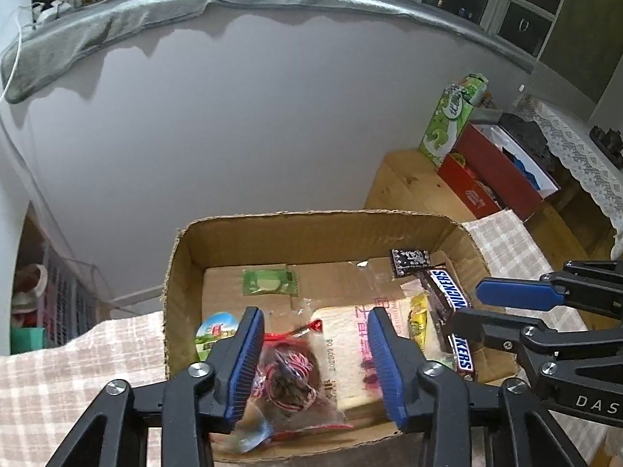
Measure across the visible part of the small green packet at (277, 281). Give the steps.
Physical size ≈ 4.8 cm
Edge pixels: (243, 281), (297, 281)
Apparent size = 297 − 243 = 54 px
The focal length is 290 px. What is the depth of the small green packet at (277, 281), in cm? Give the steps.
Depth = focal length × physical size / apparent size = 290 × 4.8 / 54 = 25.8 cm
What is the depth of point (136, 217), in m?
0.614
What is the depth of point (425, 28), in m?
0.516
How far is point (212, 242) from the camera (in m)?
0.229
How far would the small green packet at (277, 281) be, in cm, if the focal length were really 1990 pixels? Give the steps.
Depth = focal length × physical size / apparent size = 1990 × 4.8 / 54 = 176.9 cm
